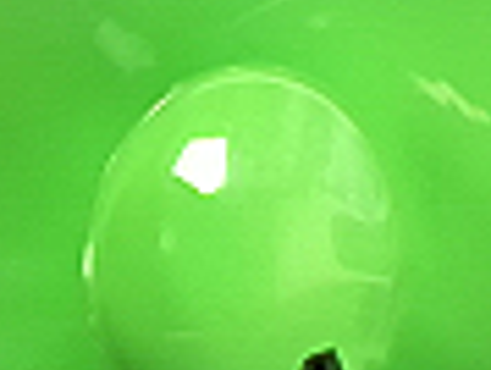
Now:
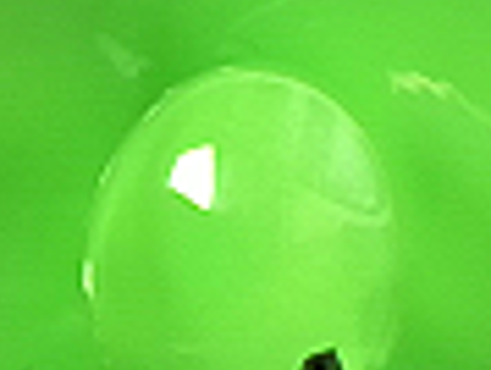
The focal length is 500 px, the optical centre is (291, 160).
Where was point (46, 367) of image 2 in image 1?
out of view
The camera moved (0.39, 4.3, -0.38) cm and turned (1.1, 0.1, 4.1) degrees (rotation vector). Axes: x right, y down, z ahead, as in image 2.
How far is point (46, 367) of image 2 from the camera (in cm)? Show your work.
Match in image 1: out of view, so can't triangulate
Depth by eye ≈ 18.9 cm
